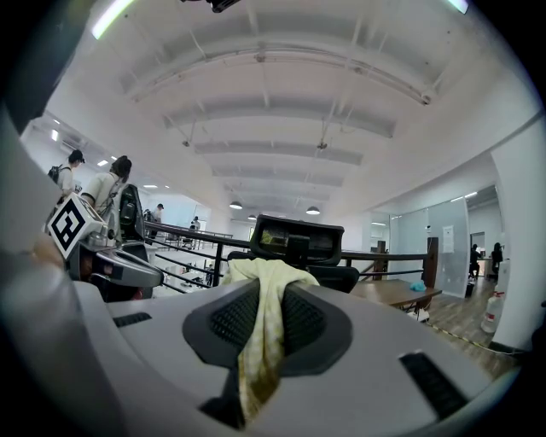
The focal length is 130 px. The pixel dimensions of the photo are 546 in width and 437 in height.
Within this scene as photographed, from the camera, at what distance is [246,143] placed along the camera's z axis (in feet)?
11.293

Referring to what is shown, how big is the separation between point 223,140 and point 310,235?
403.4 cm

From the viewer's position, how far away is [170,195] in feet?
16.770

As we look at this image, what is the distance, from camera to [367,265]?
2.861 metres

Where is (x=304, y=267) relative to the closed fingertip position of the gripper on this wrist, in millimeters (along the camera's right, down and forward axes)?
(109, 111, 283)

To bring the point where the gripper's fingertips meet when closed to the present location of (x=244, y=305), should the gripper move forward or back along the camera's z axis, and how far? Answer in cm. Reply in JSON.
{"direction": "back", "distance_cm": 3.0}

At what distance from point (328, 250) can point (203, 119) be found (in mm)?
3814

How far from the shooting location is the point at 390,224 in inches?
144.39

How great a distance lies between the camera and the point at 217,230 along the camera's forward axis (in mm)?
5916

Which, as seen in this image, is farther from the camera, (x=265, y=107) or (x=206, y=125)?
(x=206, y=125)

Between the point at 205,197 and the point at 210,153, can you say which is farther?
the point at 205,197

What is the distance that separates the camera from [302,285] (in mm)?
92

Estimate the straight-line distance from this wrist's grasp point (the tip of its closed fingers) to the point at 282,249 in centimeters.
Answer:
34.8

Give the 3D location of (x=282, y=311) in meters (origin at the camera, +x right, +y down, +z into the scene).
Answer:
(0.008, 0.080, 0.094)

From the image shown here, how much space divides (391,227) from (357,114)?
386.4 centimetres

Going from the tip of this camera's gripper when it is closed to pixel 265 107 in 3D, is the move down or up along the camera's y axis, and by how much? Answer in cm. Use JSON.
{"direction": "up", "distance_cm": 236.7}

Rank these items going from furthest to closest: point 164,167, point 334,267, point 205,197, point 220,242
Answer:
point 205,197 → point 164,167 → point 220,242 → point 334,267

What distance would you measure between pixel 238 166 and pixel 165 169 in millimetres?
2659

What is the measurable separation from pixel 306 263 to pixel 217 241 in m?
1.183

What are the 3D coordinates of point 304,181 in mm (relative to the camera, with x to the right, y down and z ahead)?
(1188, -1308, 4628)

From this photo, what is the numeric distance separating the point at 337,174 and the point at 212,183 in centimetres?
515.9

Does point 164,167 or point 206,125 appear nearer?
point 206,125

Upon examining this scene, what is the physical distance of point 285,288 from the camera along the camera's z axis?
0.309ft

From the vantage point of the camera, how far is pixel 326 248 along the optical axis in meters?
0.429

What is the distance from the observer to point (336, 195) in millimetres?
5118

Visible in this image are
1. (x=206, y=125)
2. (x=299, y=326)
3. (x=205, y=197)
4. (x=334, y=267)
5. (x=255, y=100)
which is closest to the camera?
(x=299, y=326)

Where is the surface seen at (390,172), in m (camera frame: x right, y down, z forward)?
(2.704, -1.007, 2.277)
